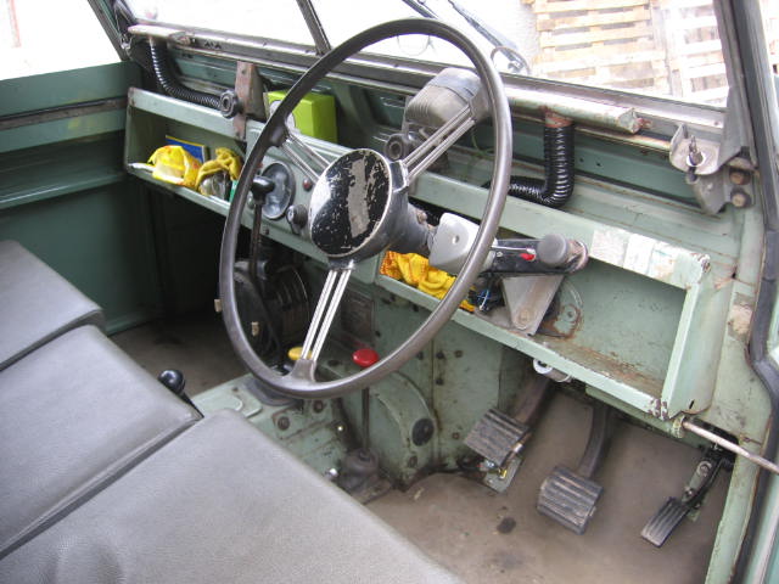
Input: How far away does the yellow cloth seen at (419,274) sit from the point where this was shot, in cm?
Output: Around 158.3 cm.
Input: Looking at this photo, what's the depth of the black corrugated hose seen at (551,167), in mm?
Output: Around 1444 mm.
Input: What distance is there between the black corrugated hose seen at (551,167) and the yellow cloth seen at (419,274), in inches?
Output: Around 10.1 in.
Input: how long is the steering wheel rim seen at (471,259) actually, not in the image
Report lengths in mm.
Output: Around 471 mm.
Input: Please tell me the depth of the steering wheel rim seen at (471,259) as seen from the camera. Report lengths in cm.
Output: Around 124.7 cm.
